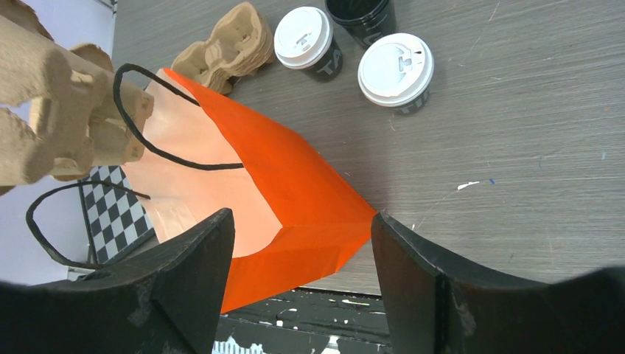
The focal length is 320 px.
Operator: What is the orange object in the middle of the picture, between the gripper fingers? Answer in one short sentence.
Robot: It is an orange bag with dark cord handles.
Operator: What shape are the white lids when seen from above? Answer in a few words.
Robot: Round
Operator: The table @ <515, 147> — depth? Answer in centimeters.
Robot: Around 39.8 centimeters.
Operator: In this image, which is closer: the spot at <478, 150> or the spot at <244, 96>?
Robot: The spot at <478, 150> is in front.
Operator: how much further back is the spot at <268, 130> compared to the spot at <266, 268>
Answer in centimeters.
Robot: by 11.0 centimeters
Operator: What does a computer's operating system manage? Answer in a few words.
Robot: Its hardware and software
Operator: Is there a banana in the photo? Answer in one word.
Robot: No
